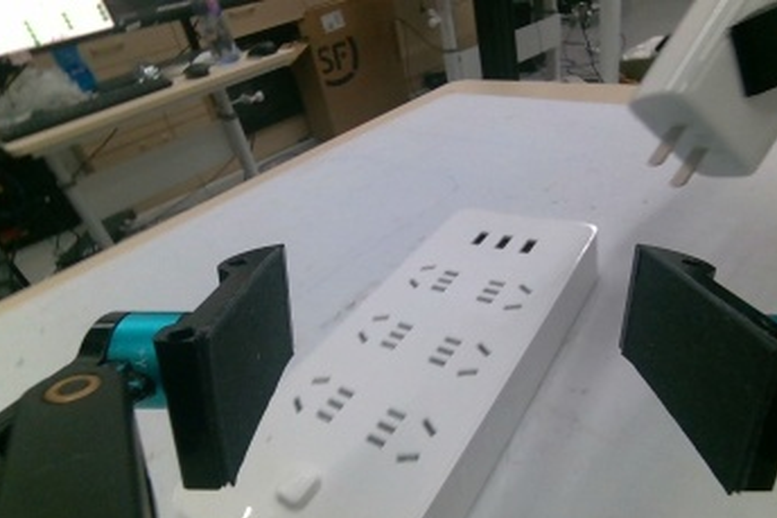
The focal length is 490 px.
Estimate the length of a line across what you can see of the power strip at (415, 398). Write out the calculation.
Actual size ≈ 8.9 cm
Edge pixels: (339, 328), (491, 467)
Size in the image = √((491 − 339)² + (467 − 328)²) = 206 px
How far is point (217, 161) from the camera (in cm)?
189.4
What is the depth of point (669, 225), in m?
0.295
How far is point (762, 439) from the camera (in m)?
0.071
